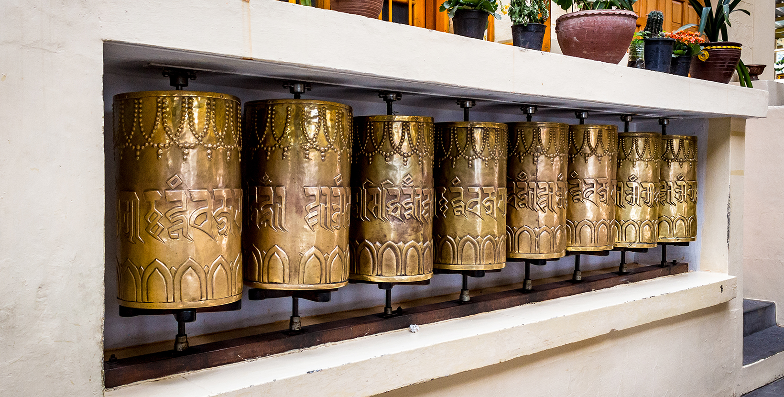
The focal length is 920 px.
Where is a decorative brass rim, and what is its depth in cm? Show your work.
Location: (176, 94)
Endpoints: (114, 95), (238, 99)
Size in pixels = √((238 − 114)² + (99 − 95)²) = 124 px
Actual size ≈ 30.6 cm
Depth = focal length × actual size / size in pixels = 920 × 30.6 / 124 = 227.0 cm
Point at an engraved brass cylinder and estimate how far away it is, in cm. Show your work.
Location: (177, 199)
Endpoints: (176, 91), (180, 307)
Size in pixels = √((180 − 176)² + (307 − 91)²) = 216 px
Actual size ≈ 53.5 cm
Depth = focal length × actual size / size in pixels = 920 × 53.5 / 216 = 227.9 cm
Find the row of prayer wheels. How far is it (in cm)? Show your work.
Location: (368, 193)
Endpoints: (117, 201), (694, 189)
Size in pixels = √((694 − 117)² + (201 − 189)²) = 577 px
Actual size ≈ 164.9 cm
Depth = focal length × actual size / size in pixels = 920 × 164.9 / 577 = 262.9 cm
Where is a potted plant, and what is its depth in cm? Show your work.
Location: (657, 44)
Endpoints: (653, 11), (661, 71)
Size in pixels = √((661 − 653)² + (71 − 11)²) = 61 px
Actual size ≈ 22.3 cm
Depth = focal length × actual size / size in pixels = 920 × 22.3 / 61 = 336.3 cm
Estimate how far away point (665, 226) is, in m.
3.731
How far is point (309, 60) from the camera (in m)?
2.276
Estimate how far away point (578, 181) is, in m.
3.310
